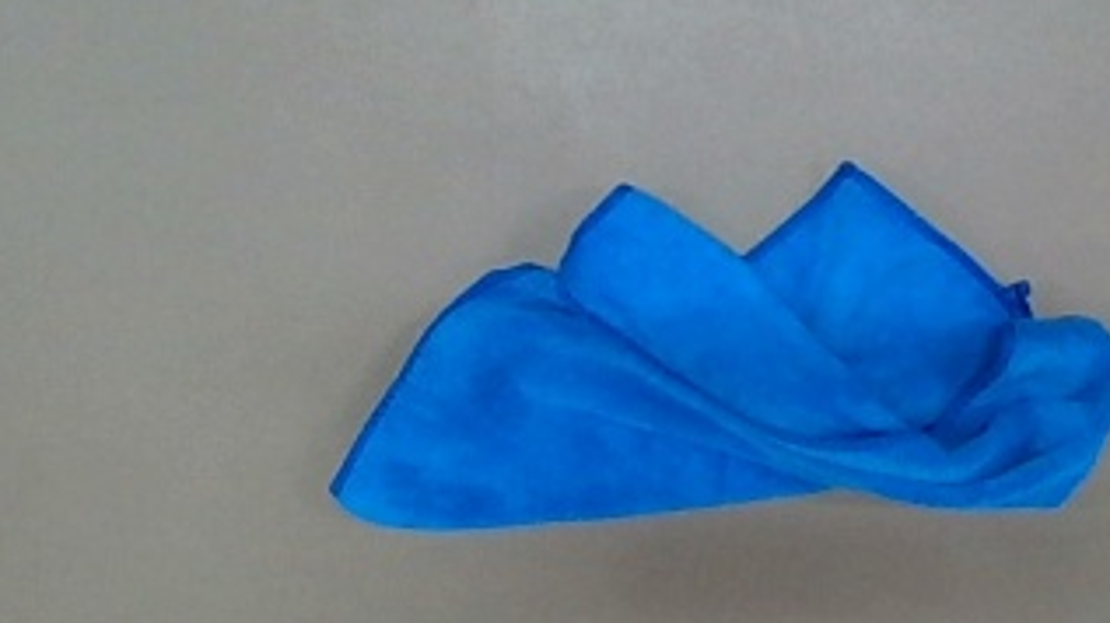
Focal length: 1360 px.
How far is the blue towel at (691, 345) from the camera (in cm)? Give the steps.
Real size ≈ 28.0 cm
Endpoints: (409, 356), (1106, 330)
Size in the image = sqrt((1106 - 409)^2 + (356 - 330)^2) = 697 px
Distance from the camera = focal length * real size / size in the image = 1360 * 28.0 / 697 = 54.6 cm
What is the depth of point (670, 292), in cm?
54.1
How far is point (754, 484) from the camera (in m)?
0.561
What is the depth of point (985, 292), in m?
0.555
